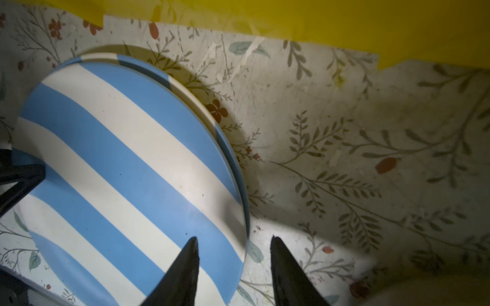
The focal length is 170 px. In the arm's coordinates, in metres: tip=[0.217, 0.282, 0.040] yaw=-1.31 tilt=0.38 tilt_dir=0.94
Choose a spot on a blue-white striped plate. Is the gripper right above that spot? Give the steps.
Blue-white striped plate: at (138, 188)
Spot straight below the gripper: (239, 231)
Offset right in the picture ≈ -0.075 m
Offset up in the picture ≈ 0.019 m
Picture right, in the arm's axes = (cos(yaw), sin(yaw)) = (cos(-1.31), sin(-1.31)) = (0.258, -0.966)
Picture up, in the arm's axes = (-sin(yaw), cos(yaw)) = (0.966, 0.258)
Move = offset right * picture right + offset up * picture up = -0.075 * (0.258, -0.966) + 0.019 * (0.966, 0.258) = (-0.001, 0.077) m
Target = tip + move = (0.217, 0.282) + (-0.001, 0.077) = (0.216, 0.359) m
Distance to move = sqrt((-0.001)^2 + 0.077^2) = 0.077 m
Lined up (within 0.02 m)? 0.077 >= 0.02, so no
